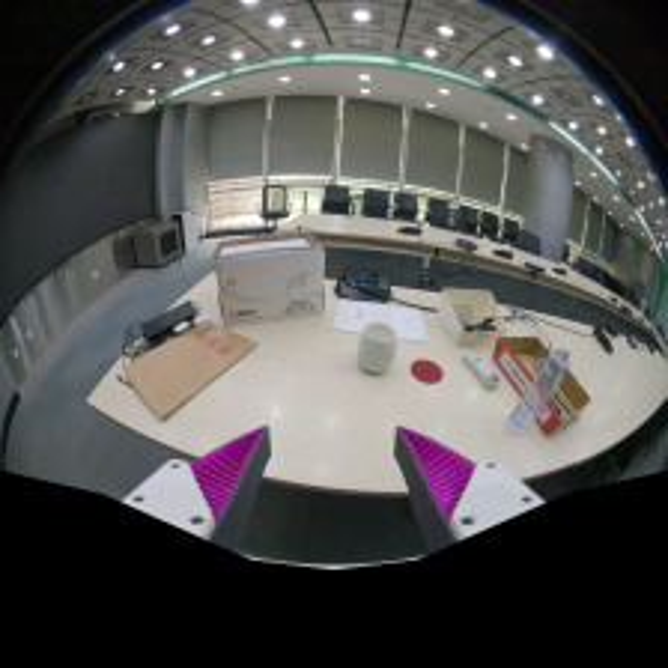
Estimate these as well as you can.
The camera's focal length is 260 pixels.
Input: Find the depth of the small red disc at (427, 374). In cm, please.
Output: 63.9 cm.
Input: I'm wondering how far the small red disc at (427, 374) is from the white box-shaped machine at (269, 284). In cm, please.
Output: 49.8 cm.
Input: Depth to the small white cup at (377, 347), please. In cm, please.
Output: 58.2 cm.
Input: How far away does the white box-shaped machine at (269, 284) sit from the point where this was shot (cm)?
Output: 72.1 cm.
